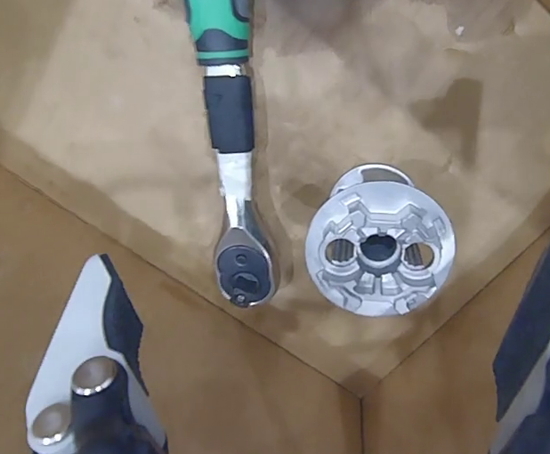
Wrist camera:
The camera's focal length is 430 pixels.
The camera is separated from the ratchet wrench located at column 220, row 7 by 0.17 metres.
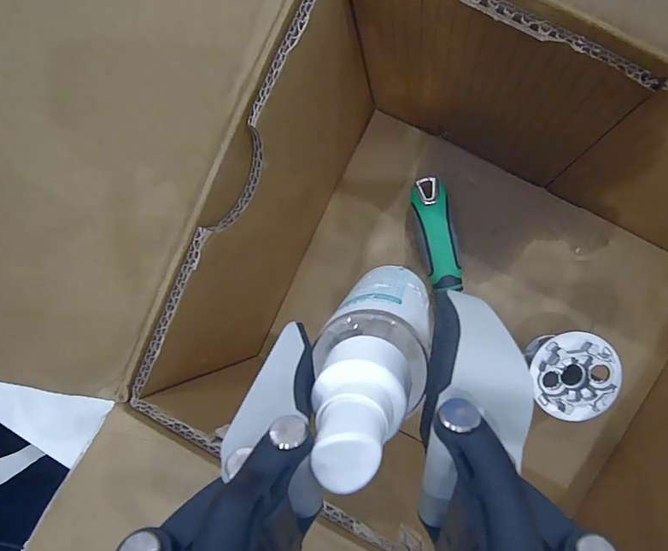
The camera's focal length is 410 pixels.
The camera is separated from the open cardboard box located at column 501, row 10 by 0.17 metres.
